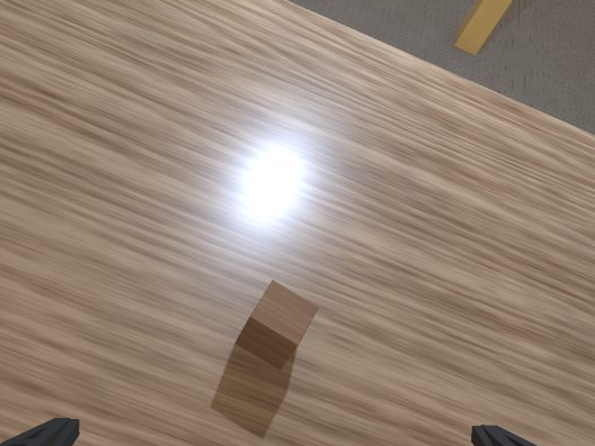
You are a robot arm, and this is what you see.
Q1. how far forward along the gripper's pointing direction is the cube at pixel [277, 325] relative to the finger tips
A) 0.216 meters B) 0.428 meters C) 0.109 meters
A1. A

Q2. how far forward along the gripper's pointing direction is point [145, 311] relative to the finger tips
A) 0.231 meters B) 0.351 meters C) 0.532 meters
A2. A

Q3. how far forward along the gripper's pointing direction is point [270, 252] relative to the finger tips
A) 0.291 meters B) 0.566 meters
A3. A

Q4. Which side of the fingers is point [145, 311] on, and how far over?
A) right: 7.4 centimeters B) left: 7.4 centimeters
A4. B

